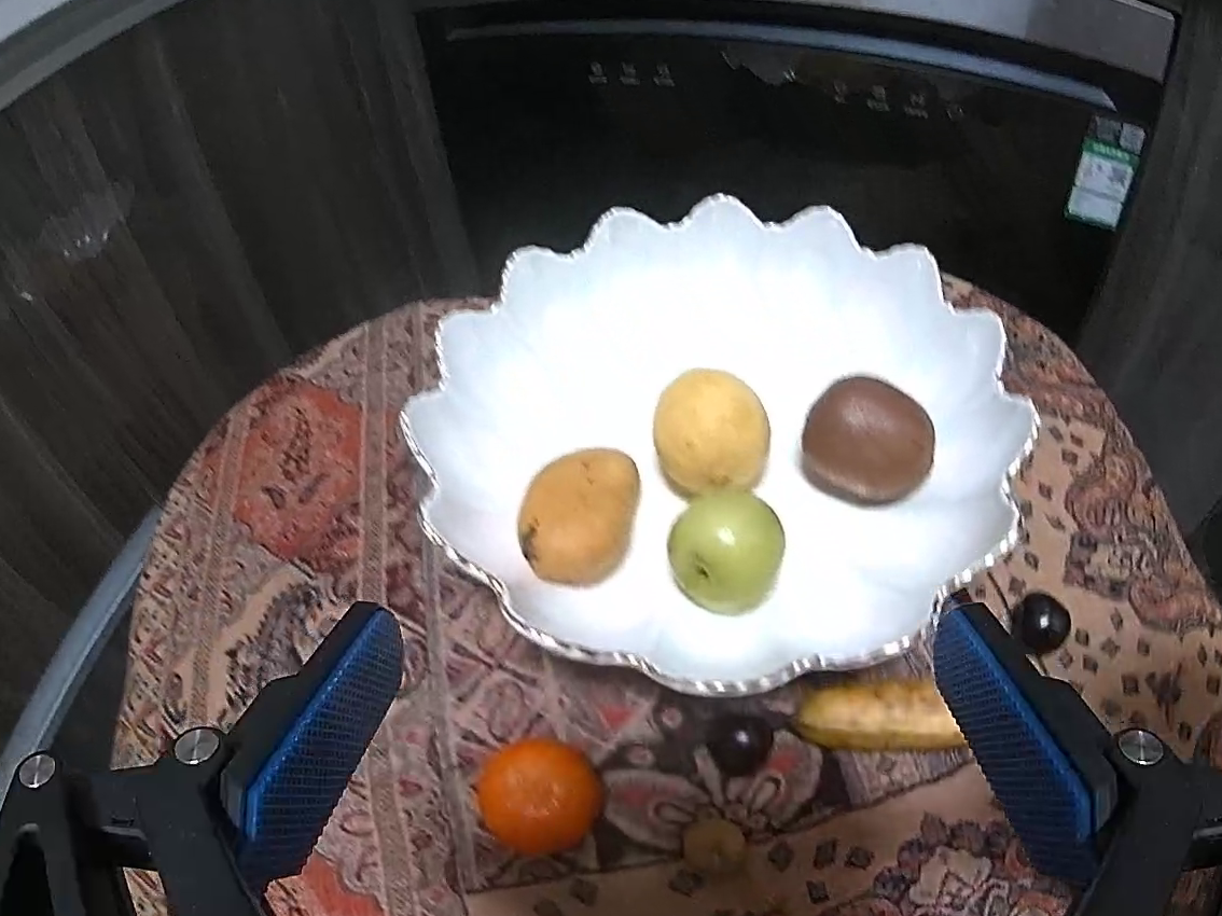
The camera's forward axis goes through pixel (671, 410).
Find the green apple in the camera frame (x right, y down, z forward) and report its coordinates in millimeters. (23, 47, 254)
